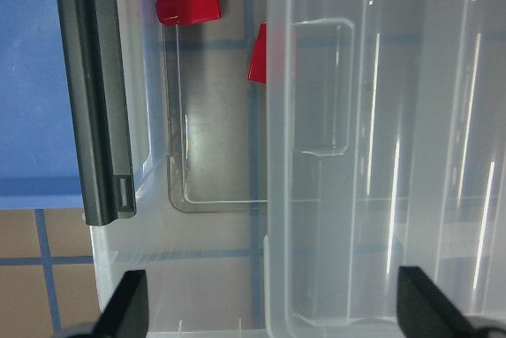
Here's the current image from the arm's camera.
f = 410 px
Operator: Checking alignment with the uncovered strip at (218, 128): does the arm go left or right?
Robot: Left
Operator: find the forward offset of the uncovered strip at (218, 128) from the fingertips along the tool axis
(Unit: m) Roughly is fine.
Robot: Approximately 0.28 meters
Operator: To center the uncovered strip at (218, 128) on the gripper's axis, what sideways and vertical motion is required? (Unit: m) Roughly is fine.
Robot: Left: 0.04 meters, up: 0.03 meters
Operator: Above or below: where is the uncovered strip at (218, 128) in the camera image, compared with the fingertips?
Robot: Above
